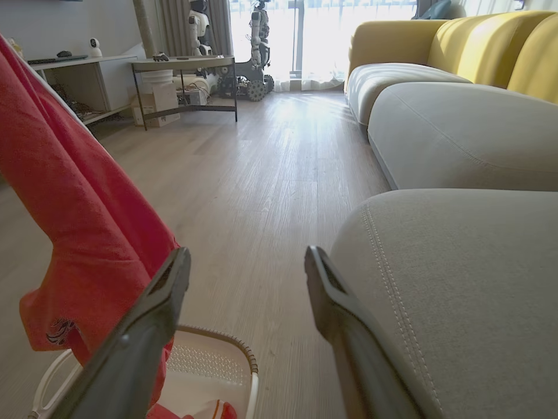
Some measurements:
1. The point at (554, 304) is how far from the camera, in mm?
Roughly 271 mm.
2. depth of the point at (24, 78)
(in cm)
It's about 16.1 cm away.
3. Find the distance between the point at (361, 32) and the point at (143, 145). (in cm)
Roughly 208.5 cm in a straight line.
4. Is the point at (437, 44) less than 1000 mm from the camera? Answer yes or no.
No.
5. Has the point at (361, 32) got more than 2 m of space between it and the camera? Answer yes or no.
Yes.
